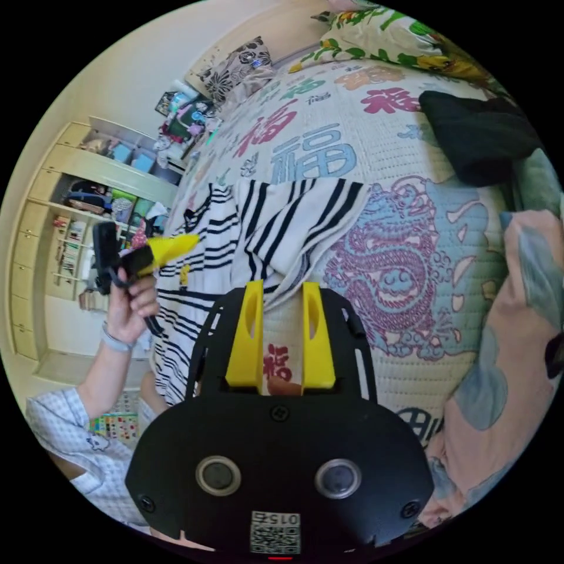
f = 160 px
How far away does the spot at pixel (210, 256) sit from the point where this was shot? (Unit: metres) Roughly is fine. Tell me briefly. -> Somewhere near 0.34 m.
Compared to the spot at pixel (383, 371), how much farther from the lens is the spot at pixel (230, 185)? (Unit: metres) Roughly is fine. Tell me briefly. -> The spot at pixel (230, 185) sits 0.22 m further back.
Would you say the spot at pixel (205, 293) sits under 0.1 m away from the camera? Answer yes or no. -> no
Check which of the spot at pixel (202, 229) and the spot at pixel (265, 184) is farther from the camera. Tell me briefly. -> The more distant is the spot at pixel (202, 229).
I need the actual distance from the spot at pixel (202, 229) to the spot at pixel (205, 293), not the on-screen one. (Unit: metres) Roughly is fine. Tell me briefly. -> Estimated: 0.18 m.
